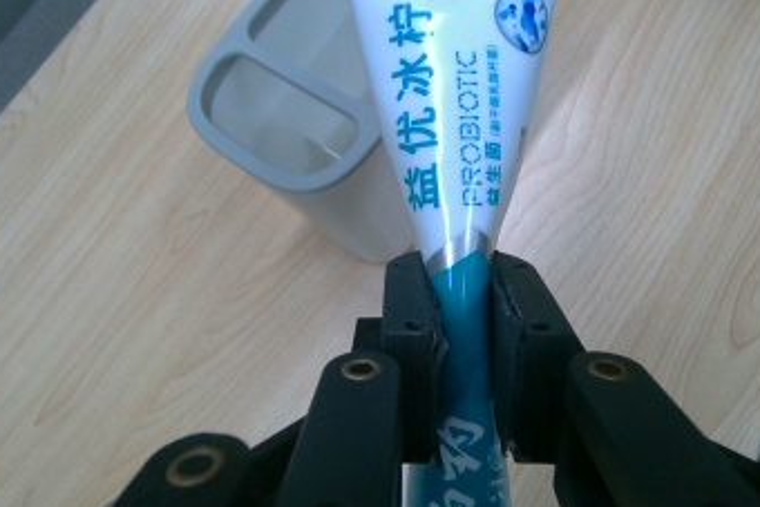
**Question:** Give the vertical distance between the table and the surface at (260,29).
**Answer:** 10.9 centimetres

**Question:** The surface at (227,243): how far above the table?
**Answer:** 0.0 centimetres

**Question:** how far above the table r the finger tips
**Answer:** 13.9 centimetres

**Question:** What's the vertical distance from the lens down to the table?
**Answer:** 25.1 centimetres

